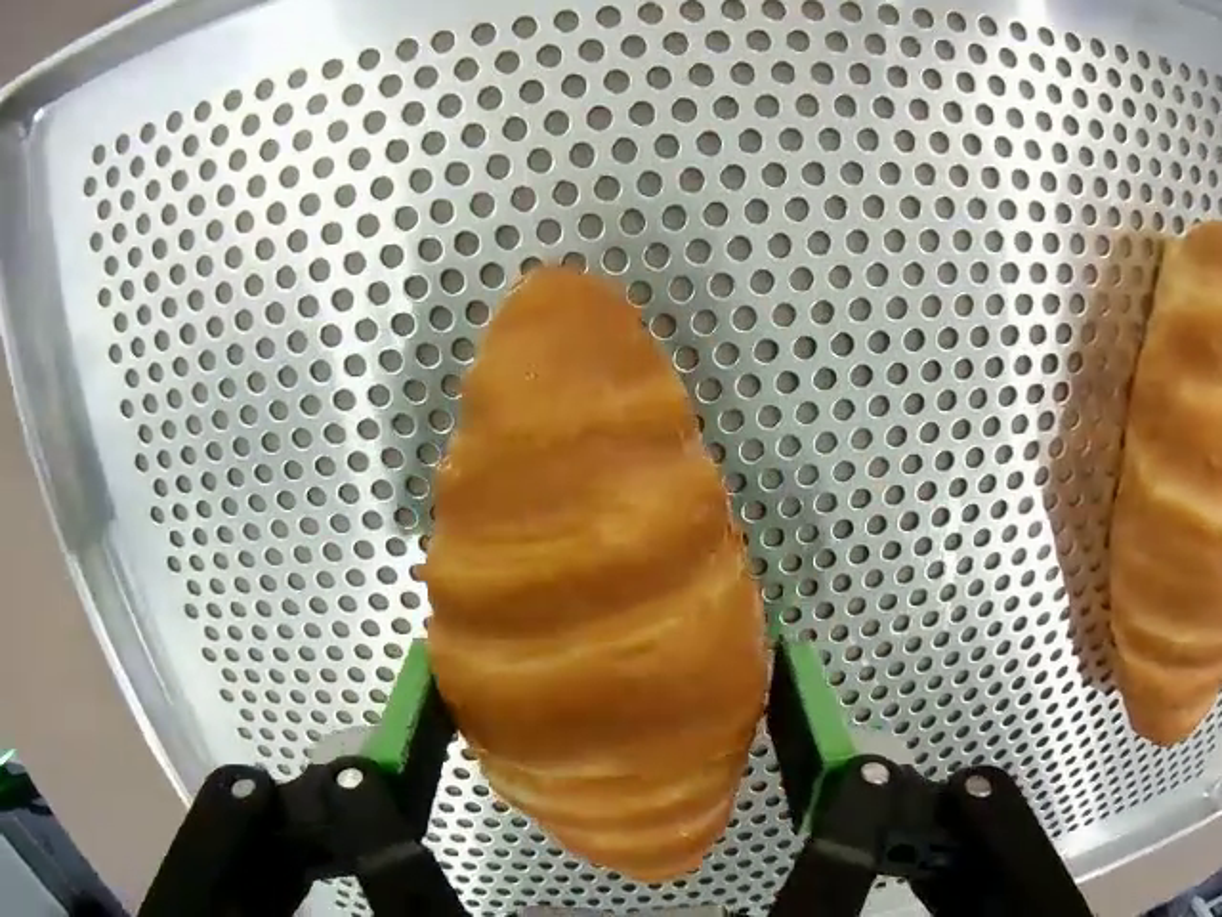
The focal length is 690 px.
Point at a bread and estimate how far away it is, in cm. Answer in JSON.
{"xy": [590, 575], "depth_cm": 10.9}
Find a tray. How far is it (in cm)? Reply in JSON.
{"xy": [860, 228], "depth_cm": 12.8}
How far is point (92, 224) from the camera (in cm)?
12.4
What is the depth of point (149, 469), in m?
0.14
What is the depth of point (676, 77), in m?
0.12
